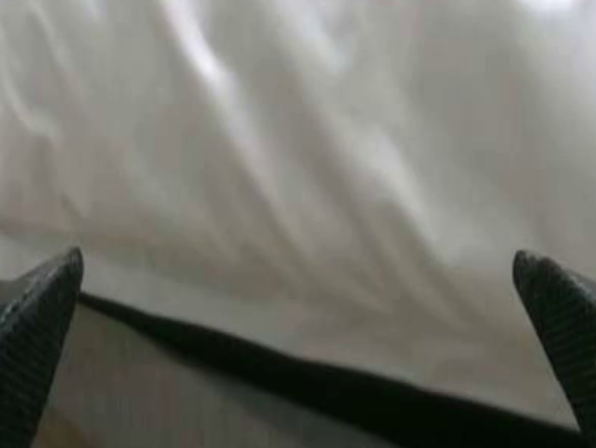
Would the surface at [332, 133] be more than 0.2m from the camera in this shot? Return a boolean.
true
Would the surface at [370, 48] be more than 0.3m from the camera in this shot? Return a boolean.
false
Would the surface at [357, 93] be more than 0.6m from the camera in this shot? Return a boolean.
false
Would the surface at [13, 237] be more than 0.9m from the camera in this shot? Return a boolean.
false
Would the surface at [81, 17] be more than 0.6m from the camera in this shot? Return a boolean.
false
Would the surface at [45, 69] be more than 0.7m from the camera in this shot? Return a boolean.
false
